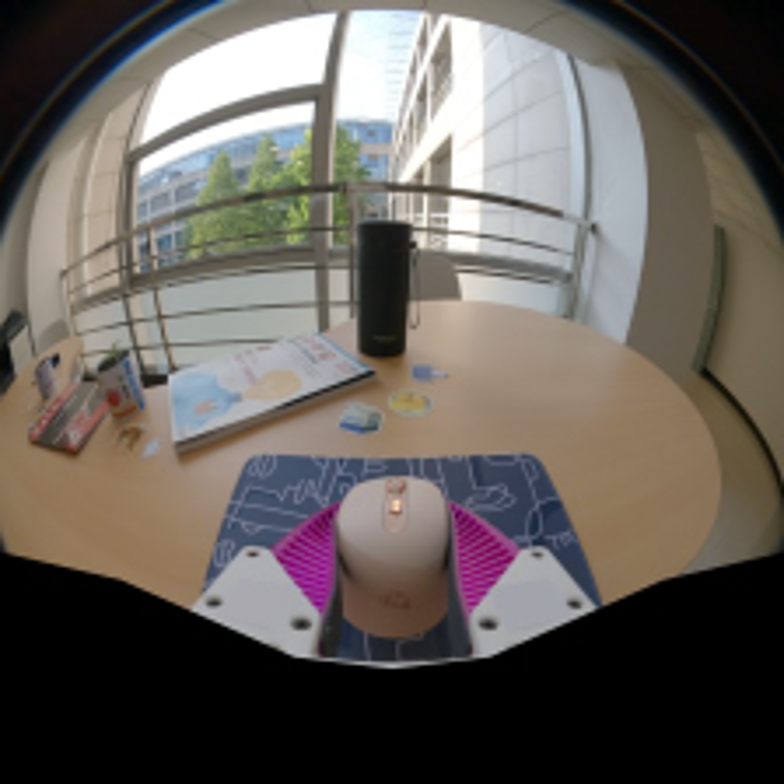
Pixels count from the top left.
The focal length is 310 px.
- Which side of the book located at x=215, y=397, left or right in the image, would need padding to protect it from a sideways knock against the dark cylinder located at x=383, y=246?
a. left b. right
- b.
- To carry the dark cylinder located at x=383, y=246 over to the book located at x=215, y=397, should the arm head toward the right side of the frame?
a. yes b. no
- b.
